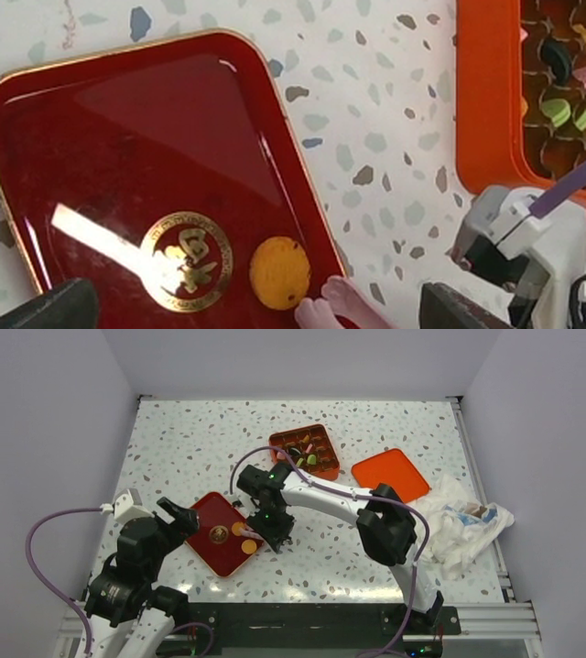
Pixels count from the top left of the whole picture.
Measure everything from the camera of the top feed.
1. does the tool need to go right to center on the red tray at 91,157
No
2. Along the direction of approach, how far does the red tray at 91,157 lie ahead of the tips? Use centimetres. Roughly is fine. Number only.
15
